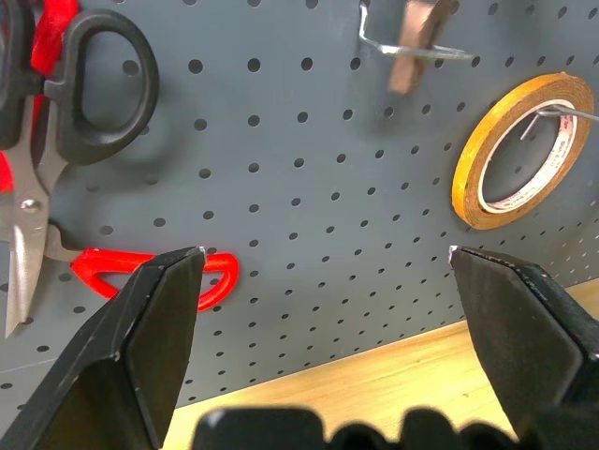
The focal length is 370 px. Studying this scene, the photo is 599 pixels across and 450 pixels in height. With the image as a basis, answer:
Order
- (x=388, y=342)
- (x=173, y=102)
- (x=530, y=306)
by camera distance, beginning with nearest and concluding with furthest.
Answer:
1. (x=530, y=306)
2. (x=173, y=102)
3. (x=388, y=342)

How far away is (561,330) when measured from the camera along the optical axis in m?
0.066

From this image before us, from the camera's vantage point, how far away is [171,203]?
18.0 cm

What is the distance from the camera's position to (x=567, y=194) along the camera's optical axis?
29.9 cm

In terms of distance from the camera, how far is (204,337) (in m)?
0.247

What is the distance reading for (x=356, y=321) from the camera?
300 mm

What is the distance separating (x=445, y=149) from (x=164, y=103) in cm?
16.3

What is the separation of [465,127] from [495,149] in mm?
37

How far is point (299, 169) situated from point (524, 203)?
0.621 ft

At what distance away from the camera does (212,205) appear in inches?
7.45

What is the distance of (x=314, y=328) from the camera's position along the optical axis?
11.31 inches

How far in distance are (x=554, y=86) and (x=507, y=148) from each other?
43 millimetres

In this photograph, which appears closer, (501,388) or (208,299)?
(501,388)

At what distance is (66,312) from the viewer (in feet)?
0.645

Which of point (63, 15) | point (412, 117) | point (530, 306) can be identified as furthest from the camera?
point (412, 117)

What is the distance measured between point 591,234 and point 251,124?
1.218ft

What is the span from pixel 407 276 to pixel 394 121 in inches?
5.31

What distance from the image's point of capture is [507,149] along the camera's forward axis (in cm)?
24.5

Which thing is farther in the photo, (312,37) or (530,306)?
(312,37)

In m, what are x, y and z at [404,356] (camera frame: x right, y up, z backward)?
(0.100, -0.124, -0.349)

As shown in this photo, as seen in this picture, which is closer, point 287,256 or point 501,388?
point 501,388

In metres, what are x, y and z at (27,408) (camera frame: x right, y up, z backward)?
(-0.041, -0.028, -0.055)

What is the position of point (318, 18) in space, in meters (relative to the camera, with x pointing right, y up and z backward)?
(0.009, 0.089, -0.157)
